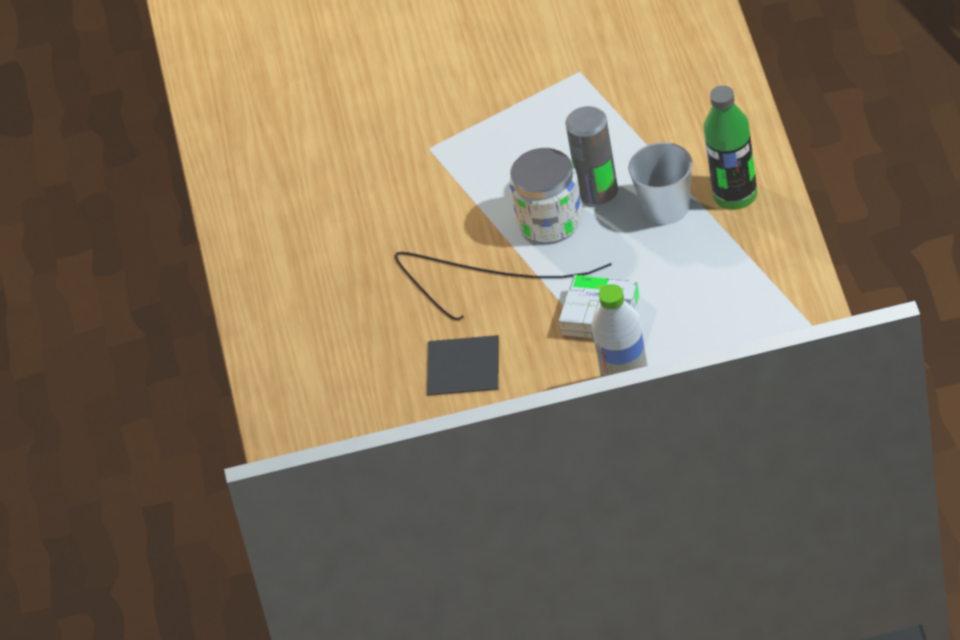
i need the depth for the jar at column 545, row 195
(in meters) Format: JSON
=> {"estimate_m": 5.39}
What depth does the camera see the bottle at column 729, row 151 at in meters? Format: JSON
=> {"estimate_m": 5.37}
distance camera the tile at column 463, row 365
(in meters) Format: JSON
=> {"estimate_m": 5.33}
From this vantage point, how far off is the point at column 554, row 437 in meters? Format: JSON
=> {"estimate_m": 4.78}
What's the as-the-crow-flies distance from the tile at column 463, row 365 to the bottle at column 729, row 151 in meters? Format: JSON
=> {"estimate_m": 0.43}
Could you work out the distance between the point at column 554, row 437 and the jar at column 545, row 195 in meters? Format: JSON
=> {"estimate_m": 0.67}
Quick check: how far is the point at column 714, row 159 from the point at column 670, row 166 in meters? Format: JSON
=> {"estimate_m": 0.08}
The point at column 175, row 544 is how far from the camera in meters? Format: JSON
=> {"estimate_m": 6.00}
